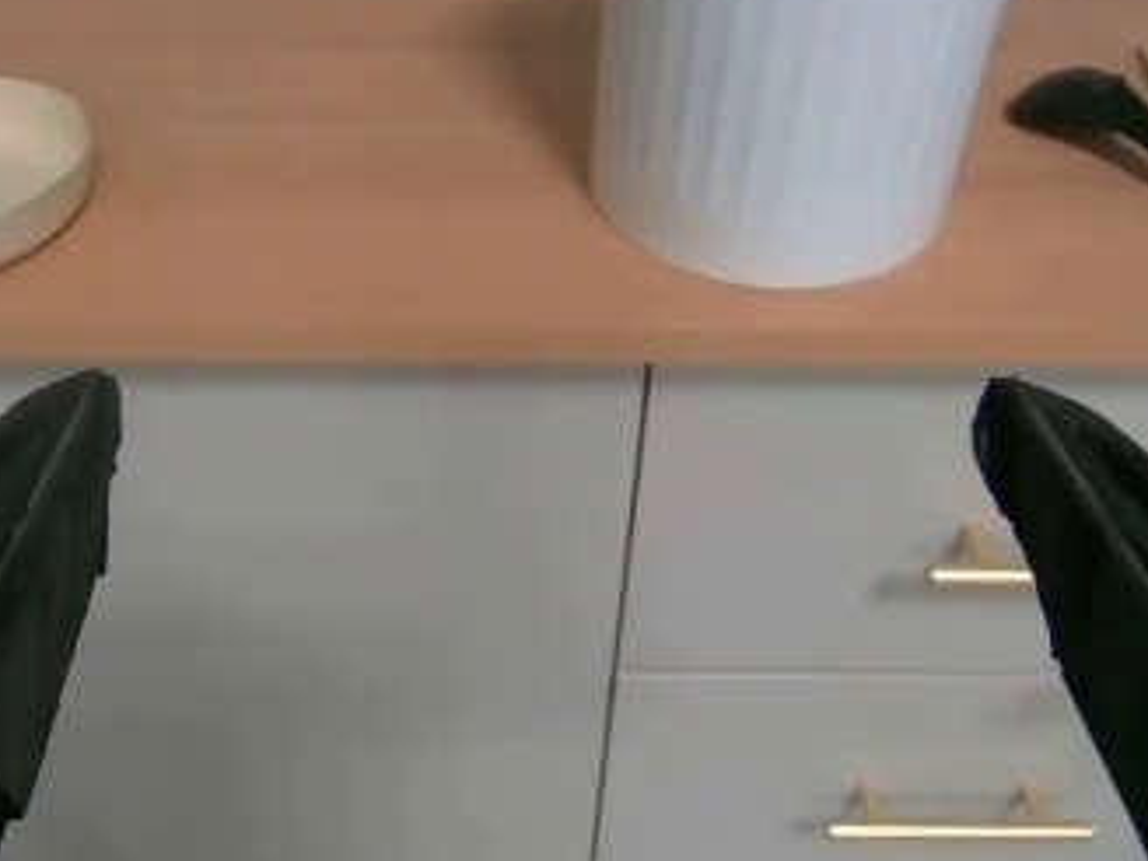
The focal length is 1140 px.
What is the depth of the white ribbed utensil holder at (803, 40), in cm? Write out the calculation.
Physical span ~ 12.0 cm
Edges: (604, 25), (988, 54)
Span in the image = sqrt((988 - 604)**2 + (54 - 25)**2) = 385 px
Depth = focal length * physical span / span in the image = 1140 * 12.0 / 385 = 35.5 cm
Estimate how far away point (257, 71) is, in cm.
50.1
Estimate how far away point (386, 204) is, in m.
0.421
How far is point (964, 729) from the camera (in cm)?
59.2
